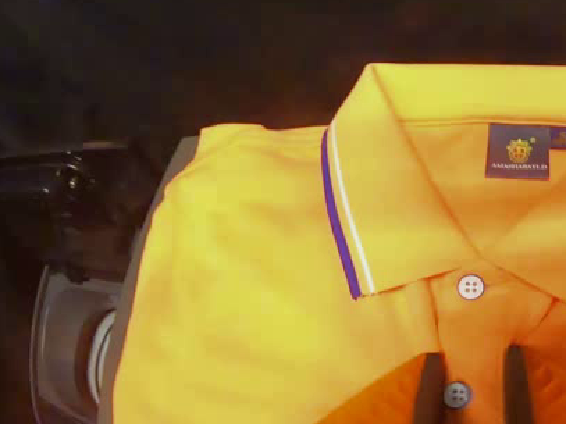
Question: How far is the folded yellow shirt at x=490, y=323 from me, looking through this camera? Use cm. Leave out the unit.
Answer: 16

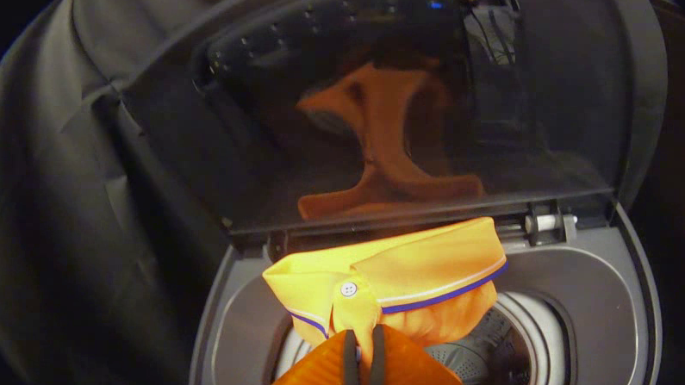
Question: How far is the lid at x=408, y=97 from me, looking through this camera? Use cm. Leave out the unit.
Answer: 15

